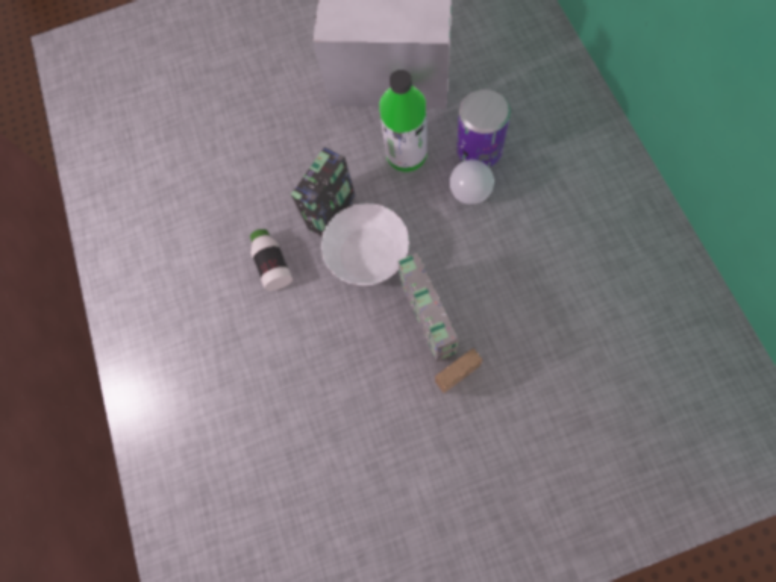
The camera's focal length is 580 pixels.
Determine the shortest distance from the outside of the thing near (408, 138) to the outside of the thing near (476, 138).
Roughly 0.048 metres
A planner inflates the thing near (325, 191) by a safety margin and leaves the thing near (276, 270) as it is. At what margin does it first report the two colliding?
Roughly 0.052 metres
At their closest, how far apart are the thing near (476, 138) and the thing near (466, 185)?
Roughly 0.008 metres
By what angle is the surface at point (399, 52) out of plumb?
Roughly 0°
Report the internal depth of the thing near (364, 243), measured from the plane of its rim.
Roughly 0.039 metres
